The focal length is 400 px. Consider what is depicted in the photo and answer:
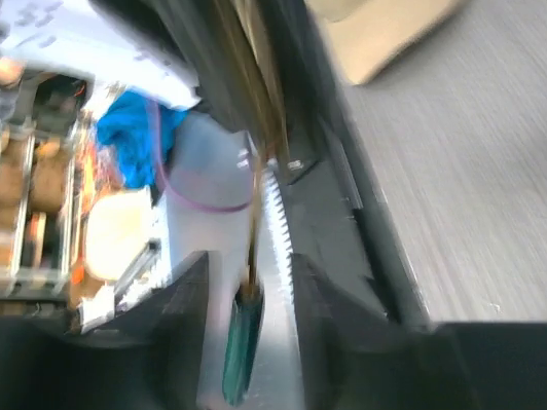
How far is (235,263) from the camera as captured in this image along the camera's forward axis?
23.97 inches

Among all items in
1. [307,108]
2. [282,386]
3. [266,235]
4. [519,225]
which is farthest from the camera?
[266,235]

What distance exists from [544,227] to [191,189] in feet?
1.988

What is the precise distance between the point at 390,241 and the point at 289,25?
33.6cm

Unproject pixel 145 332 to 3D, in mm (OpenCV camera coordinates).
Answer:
(-23, 23, 71)

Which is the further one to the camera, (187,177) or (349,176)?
(187,177)

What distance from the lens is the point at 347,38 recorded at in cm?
44.4

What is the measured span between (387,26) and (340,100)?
103mm

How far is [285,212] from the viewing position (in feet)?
1.732

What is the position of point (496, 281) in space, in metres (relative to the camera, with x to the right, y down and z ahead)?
(0.169, 0.058, 0.309)

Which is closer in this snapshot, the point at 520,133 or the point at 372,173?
the point at 520,133

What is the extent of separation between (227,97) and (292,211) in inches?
17.14

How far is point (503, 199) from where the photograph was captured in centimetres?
31.3

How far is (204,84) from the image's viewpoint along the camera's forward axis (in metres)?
0.084

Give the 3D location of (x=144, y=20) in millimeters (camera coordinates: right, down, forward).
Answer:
(-34, -49, 104)

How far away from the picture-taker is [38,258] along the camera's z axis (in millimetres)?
3446

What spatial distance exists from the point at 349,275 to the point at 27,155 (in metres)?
3.943

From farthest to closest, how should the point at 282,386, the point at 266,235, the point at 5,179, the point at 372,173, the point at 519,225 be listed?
1. the point at 5,179
2. the point at 266,235
3. the point at 282,386
4. the point at 372,173
5. the point at 519,225

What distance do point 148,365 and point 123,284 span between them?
947mm

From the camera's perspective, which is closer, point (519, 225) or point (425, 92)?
point (519, 225)

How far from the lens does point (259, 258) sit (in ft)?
1.843

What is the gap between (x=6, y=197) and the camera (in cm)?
342.6

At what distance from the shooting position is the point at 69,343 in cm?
4.2
